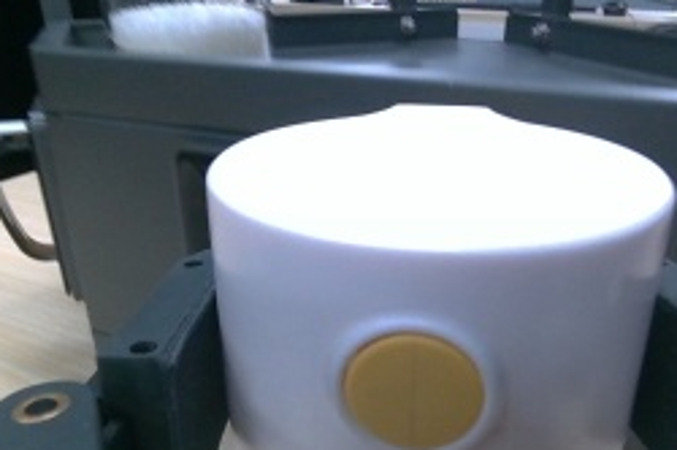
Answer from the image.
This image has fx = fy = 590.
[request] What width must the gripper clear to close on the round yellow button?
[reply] The round yellow button: about 1.5 centimeters.
